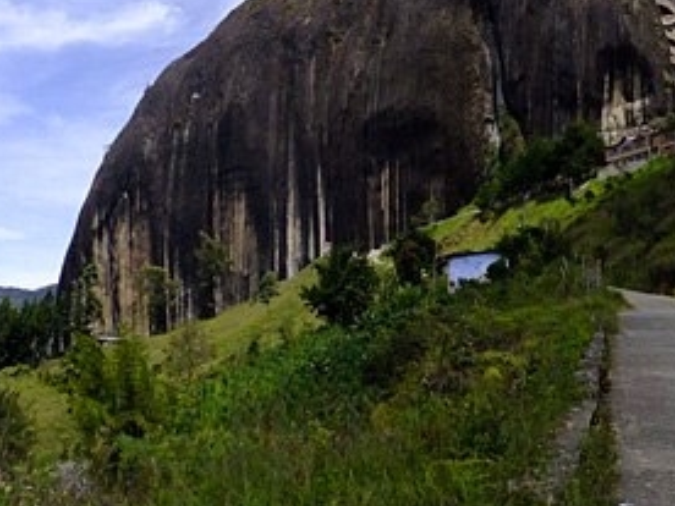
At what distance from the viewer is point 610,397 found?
8622mm

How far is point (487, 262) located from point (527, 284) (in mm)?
18495

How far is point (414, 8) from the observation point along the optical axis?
252ft

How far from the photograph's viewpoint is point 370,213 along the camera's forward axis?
75.4m

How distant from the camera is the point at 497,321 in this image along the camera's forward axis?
45.0 feet

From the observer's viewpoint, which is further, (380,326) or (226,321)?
(226,321)

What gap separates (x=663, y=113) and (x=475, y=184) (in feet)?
46.6

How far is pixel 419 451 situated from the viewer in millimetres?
5476

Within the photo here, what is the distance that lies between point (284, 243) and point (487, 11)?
25226 mm

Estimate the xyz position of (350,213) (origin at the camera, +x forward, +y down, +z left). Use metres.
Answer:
(76.28, -3.20, -1.04)

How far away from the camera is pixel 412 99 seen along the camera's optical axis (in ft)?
242

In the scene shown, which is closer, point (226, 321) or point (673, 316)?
point (673, 316)

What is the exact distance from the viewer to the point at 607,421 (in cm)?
717

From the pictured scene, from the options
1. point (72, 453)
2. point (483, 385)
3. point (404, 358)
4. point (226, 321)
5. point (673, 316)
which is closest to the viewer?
point (72, 453)

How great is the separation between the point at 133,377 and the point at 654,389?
22.1 meters

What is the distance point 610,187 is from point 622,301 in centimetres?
3366

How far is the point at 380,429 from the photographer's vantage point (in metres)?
6.21

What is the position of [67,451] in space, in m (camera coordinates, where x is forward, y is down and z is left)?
(5.73, 1.18, 1.62)

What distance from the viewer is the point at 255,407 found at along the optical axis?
7.30 metres

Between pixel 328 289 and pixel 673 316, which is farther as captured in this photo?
pixel 328 289

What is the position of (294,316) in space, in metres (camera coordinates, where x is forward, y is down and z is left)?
(51.10, 3.33, 2.31)

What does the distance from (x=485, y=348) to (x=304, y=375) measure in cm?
231

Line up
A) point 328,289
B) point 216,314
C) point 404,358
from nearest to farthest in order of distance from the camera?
point 404,358 → point 328,289 → point 216,314
